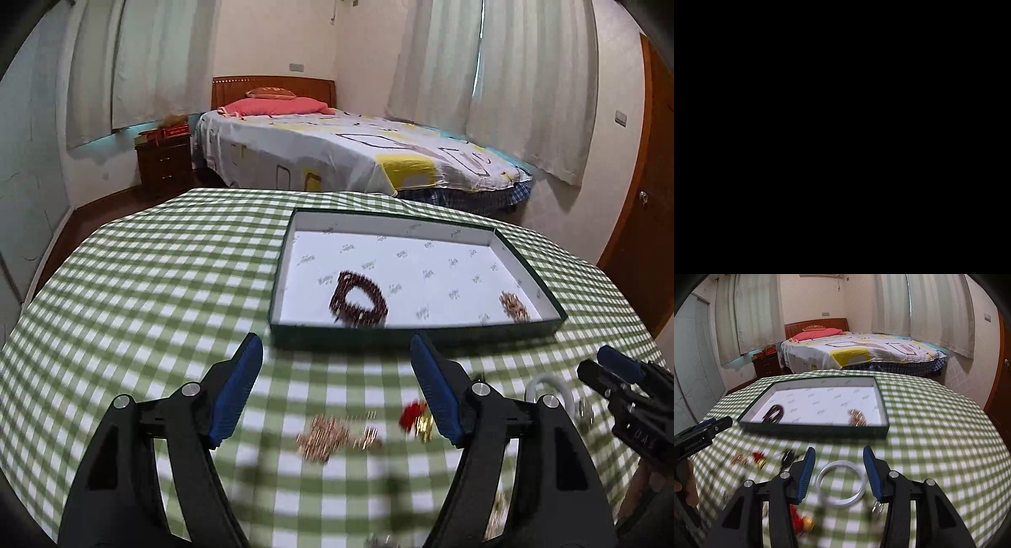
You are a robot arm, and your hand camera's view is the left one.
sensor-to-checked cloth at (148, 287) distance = 24.1 centimeters
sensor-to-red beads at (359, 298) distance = 26.3 centimeters
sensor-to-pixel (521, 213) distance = 142.6 centimeters
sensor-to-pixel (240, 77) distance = 174.9 centimeters
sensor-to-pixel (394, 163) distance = 55.9 centimeters
